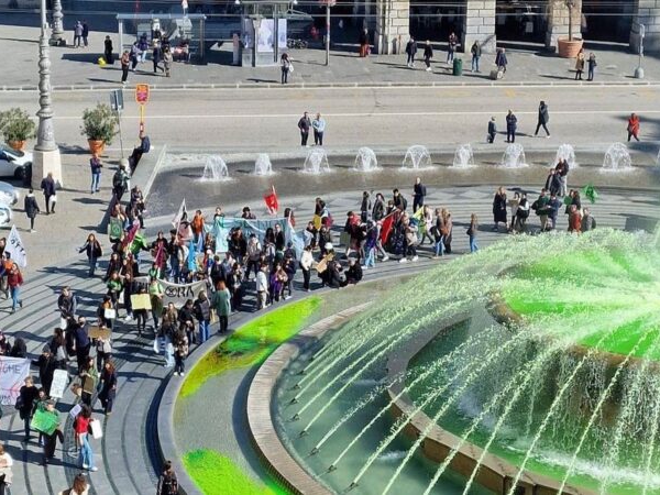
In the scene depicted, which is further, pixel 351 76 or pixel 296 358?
pixel 351 76

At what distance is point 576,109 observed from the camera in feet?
188

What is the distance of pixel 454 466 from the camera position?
927 inches

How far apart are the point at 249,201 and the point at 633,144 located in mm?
14996

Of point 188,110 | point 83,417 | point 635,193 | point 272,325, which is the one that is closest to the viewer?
point 83,417

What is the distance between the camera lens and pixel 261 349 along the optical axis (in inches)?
1176

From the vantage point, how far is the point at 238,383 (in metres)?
28.0

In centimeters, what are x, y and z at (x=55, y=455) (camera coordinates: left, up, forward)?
(479, -364, 2532)

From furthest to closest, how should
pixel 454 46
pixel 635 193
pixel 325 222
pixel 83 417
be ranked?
pixel 454 46 > pixel 635 193 > pixel 325 222 > pixel 83 417

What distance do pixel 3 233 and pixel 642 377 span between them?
21.3 m

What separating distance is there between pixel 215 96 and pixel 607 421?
124 feet

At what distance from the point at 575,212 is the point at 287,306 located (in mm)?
9084

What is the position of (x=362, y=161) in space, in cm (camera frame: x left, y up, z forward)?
(-105, 280, 4720)

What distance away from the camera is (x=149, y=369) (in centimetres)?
2930

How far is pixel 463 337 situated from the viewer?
28815 millimetres

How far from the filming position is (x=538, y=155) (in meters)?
48.8

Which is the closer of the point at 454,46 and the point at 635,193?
the point at 635,193

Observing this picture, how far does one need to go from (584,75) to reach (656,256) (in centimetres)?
3475

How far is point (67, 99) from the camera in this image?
57534mm

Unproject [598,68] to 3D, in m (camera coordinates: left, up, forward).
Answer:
(-12.10, 8.04, 65.53)

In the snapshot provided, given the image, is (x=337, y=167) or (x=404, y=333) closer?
(x=404, y=333)

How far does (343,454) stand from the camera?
24.5 m

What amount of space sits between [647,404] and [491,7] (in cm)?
4629
